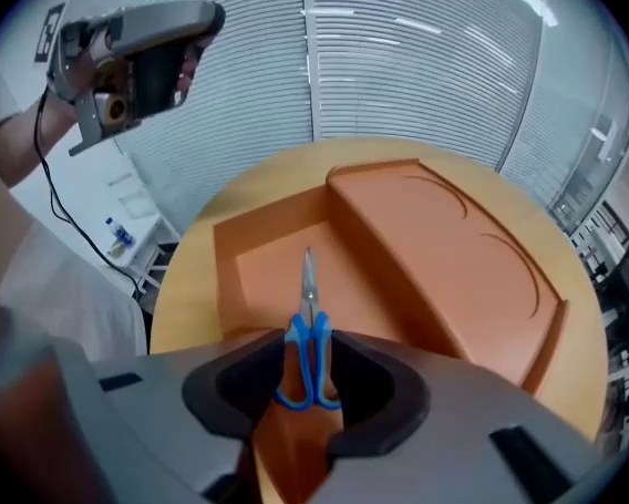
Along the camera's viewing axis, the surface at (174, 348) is 0.127 metres out.
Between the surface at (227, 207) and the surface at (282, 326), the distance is 0.230 metres.
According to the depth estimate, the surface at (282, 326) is 0.142 metres from the camera.
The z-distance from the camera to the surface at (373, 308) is 0.142 metres.
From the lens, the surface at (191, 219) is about 0.974 metres away.
